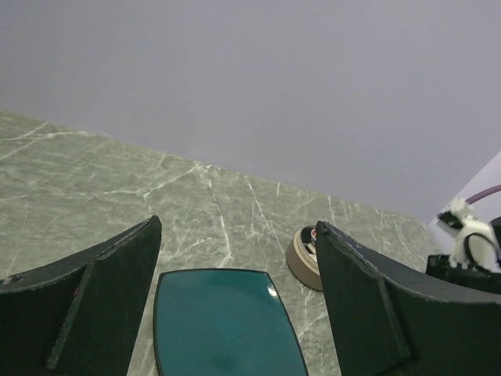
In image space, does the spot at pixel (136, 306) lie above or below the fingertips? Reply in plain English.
The spot at pixel (136, 306) appears below the fingertips in the picture.

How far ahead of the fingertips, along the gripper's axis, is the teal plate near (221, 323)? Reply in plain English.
3.6 centimeters ahead.

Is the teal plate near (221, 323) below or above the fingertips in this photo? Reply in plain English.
In the photo, the teal plate near (221, 323) is below the fingertips.

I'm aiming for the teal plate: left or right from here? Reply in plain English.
Left.

